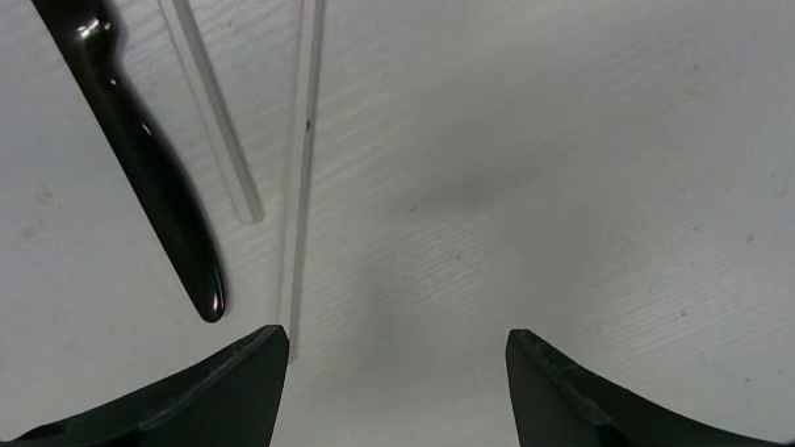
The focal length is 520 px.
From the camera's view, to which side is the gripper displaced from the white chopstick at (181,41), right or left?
Right.
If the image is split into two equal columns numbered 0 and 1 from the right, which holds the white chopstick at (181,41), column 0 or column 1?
Column 1.
